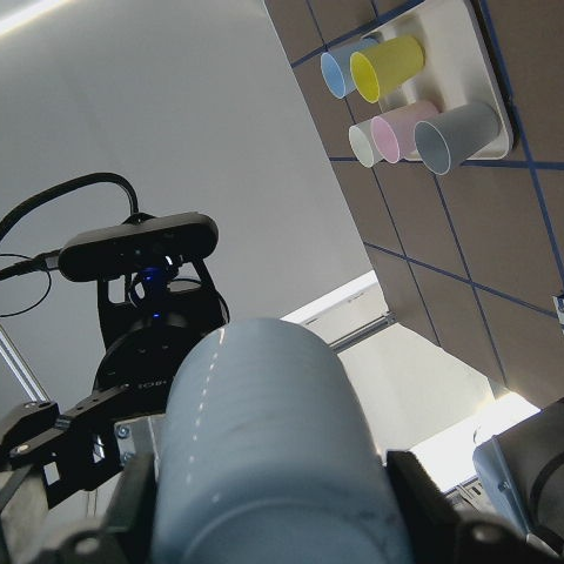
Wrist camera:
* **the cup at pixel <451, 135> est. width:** 6.3 centimetres
